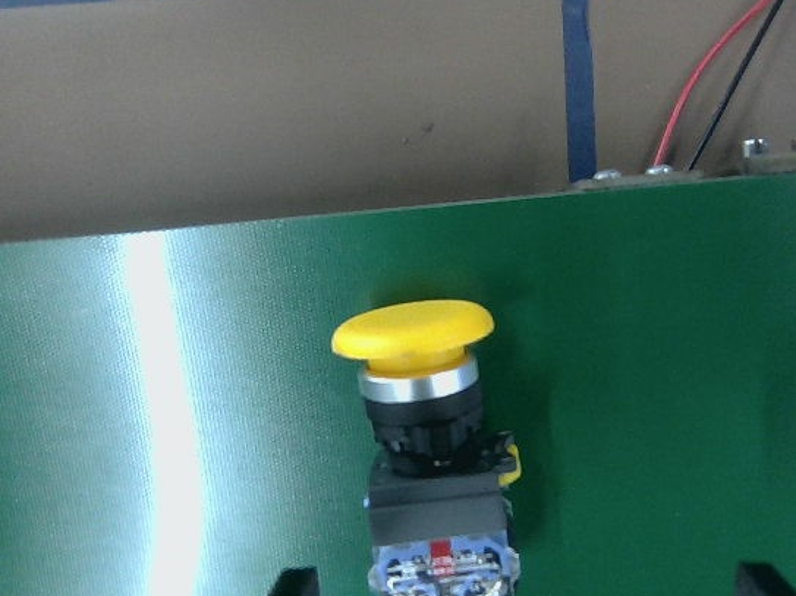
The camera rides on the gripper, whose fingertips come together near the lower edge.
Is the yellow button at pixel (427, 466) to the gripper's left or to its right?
Left.
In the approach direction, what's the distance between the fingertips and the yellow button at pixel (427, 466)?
~0.009 m.
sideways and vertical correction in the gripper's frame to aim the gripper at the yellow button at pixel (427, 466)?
Left by 0.023 m; up by 0.025 m.
